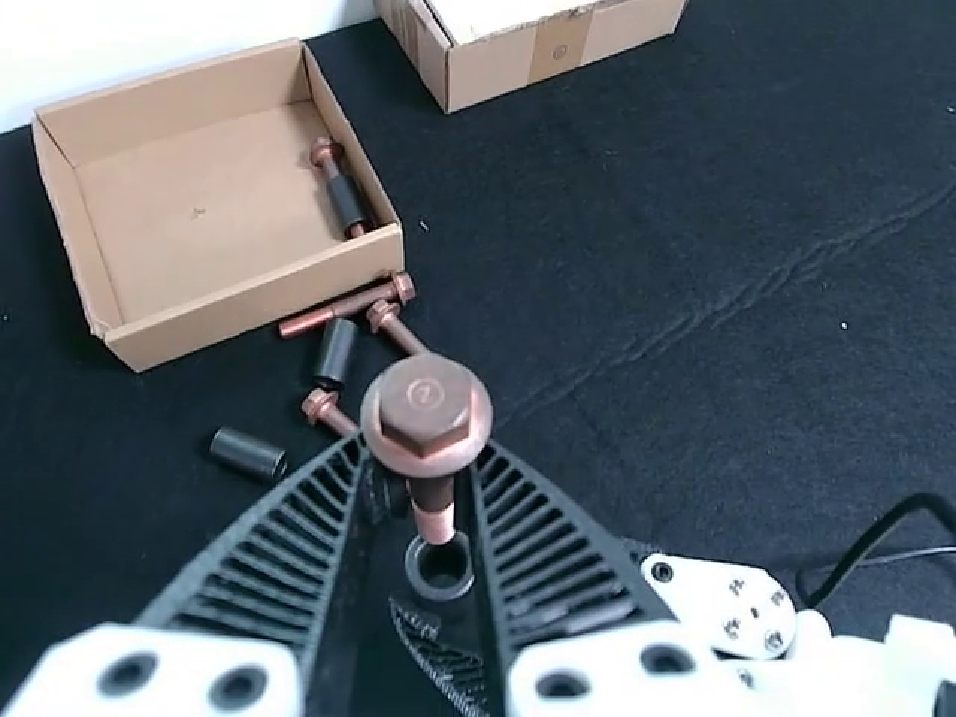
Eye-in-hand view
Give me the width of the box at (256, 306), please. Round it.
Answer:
0.16 meters
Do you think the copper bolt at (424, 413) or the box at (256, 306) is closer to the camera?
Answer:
The copper bolt
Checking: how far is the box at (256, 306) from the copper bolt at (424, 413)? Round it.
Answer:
0.26 meters
